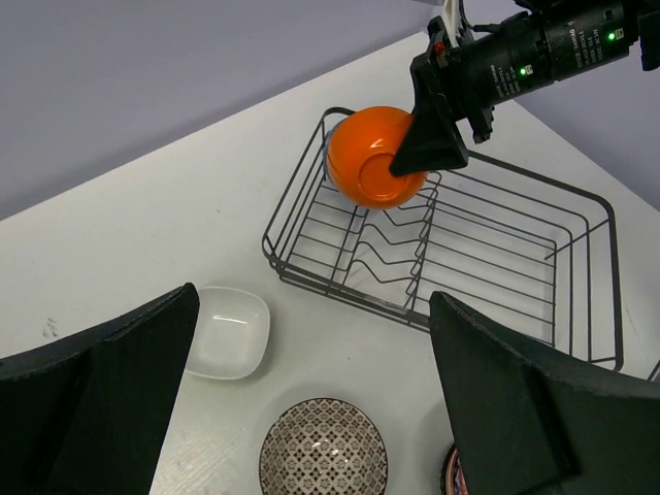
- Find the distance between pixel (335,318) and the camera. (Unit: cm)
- 51.7 centimetres from the camera.
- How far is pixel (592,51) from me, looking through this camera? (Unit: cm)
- Approximately 29.0 centimetres.
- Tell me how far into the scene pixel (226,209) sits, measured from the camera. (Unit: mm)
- 572 millimetres from the camera.
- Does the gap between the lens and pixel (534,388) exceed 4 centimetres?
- yes
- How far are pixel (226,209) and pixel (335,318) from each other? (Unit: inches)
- About 8.6 inches, straight-line.
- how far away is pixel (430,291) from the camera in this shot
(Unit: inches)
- 21.7 inches, roughly.
